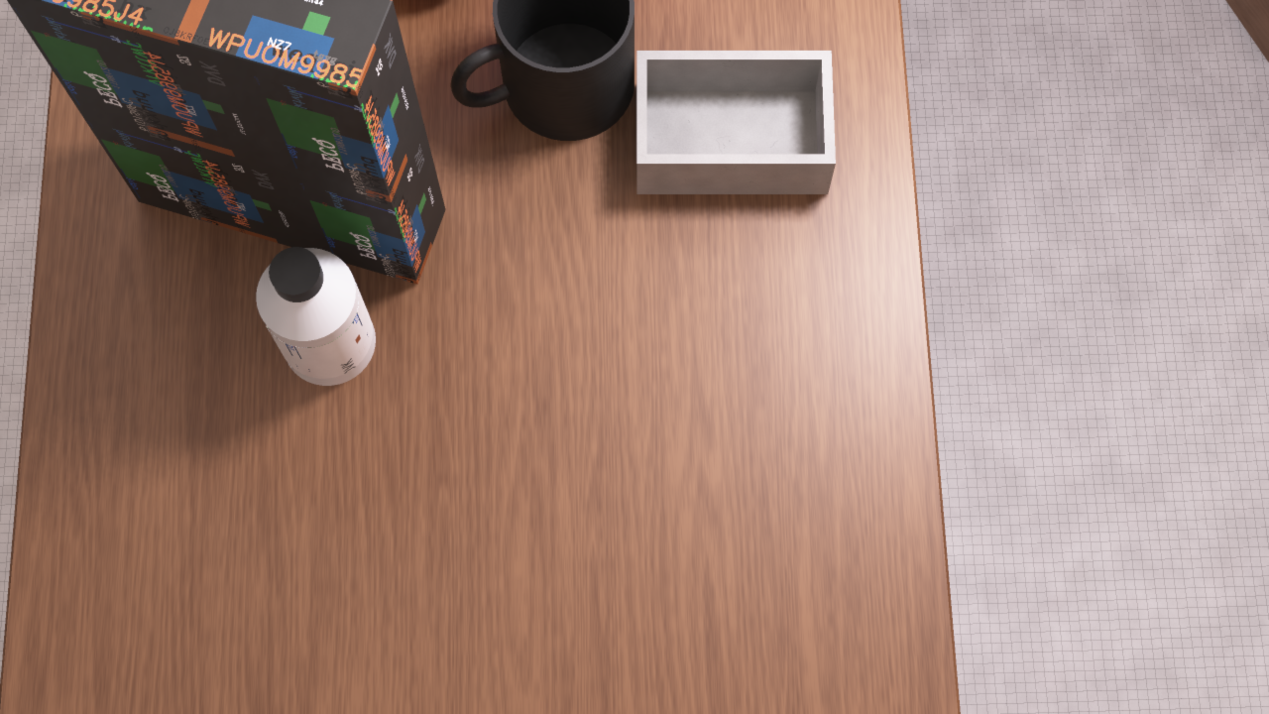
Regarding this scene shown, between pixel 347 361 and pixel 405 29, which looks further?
pixel 405 29

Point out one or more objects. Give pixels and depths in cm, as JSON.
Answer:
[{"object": "tray", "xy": [735, 122], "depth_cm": 122.6}]

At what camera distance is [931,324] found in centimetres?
210.9

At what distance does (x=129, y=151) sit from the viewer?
1122 mm

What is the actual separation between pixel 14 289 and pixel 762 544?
4.232ft

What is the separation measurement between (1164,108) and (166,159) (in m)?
1.44

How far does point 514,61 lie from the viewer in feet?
3.76

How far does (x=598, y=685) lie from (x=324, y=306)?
283 mm

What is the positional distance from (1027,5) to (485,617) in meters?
1.39

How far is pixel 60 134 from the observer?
1.23 metres

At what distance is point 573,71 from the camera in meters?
1.13

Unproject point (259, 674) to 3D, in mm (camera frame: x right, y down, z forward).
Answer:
(-230, 195, 1112)

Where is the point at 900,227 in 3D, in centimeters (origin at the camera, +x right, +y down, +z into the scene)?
(17.7, -8.6, 120.5)

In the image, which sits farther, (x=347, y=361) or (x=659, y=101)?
(x=659, y=101)

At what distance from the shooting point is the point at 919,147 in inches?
85.86

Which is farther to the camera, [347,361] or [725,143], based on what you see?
[725,143]

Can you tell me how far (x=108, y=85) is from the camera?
1029 millimetres

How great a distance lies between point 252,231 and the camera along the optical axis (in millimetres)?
1195
